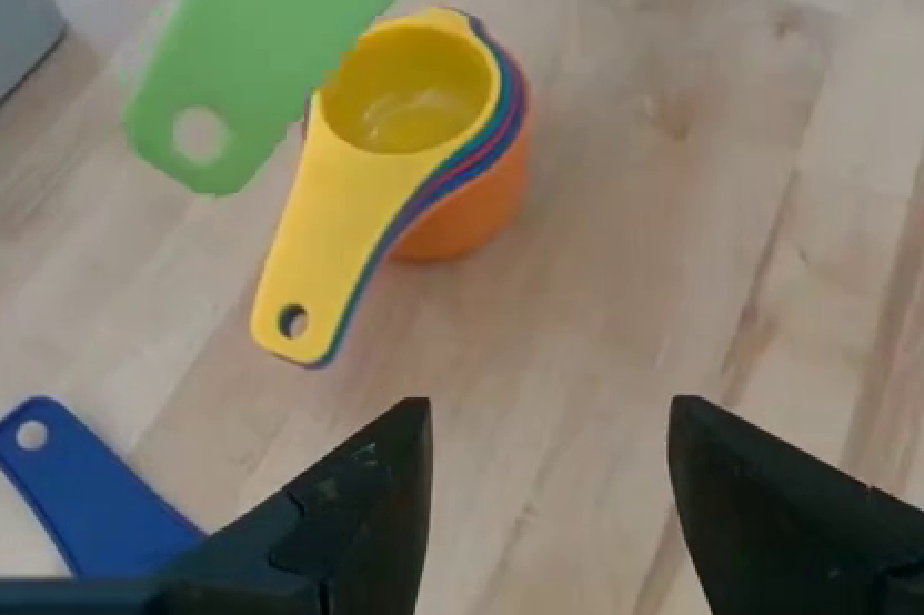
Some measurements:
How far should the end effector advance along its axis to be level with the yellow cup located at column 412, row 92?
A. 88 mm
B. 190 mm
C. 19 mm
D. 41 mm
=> B.
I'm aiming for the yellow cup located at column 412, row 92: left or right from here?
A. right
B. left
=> B.
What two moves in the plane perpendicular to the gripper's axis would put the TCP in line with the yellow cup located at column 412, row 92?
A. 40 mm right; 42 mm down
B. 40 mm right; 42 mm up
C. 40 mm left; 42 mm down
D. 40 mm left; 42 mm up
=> D.
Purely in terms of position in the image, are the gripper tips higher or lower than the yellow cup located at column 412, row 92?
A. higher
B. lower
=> B.
